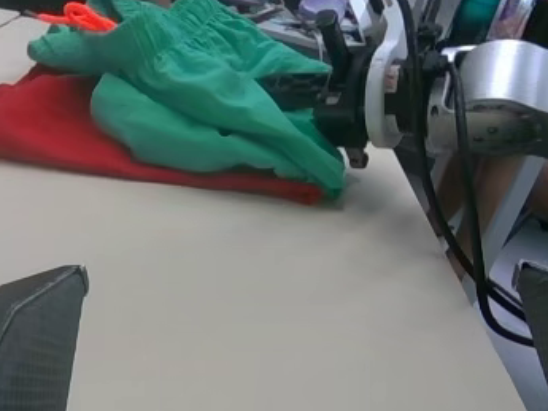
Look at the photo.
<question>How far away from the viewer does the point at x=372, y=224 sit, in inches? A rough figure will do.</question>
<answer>16 in</answer>
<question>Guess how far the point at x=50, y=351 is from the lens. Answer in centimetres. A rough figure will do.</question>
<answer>8 cm</answer>
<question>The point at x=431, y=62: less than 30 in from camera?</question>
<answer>Yes</answer>
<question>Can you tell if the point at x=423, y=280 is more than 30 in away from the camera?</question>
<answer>No</answer>
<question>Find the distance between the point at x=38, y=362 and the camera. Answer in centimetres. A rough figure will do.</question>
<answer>8 cm</answer>
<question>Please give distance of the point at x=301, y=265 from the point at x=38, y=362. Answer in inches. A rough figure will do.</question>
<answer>10 in</answer>
